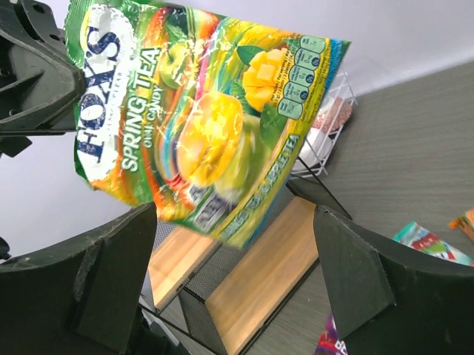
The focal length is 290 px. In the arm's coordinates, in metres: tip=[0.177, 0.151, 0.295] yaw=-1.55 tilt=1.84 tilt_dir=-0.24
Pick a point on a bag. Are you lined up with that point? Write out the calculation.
Bag: at (196, 110)
Spot straight below the gripper: (253, 231)
Gap right in the image ≈ 0.016 m, after correcting for the viewing angle (in raw pixels, the point is left of the landing spot)
Gap up in the image ≈ 0.030 m
Image right, in the arm's axes = (cos(yaw), sin(yaw)) = (cos(-1.55), sin(-1.55)) = (0.021, -1.000)
Image up, in the arm's axes = (-sin(yaw), cos(yaw)) = (1.000, 0.021)
Move = gap right * image right + gap up * image up = 0.016 * (0.021, -1.000) + 0.030 * (1.000, 0.021) = (0.030, -0.015) m
Target = tip + move = (0.177, 0.151) + (0.030, -0.015) = (0.207, 0.136) m
Distance to move = sqrt(0.030^2 + (-0.015)^2) = 0.034 m
Lined up (within 0.02 m)? 0.034 >= 0.02, so no
